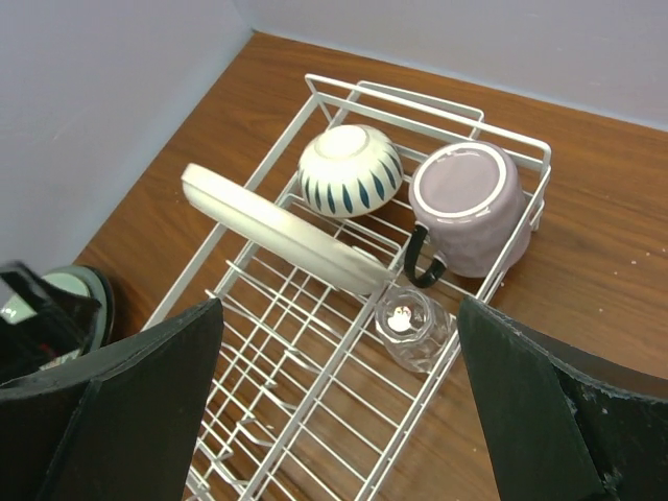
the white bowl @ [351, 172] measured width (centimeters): 10.1
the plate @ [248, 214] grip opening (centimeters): 2.8
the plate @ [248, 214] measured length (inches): 6.2
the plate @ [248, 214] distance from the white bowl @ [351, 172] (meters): 0.160
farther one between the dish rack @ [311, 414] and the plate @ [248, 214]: dish rack
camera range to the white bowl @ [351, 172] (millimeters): 394
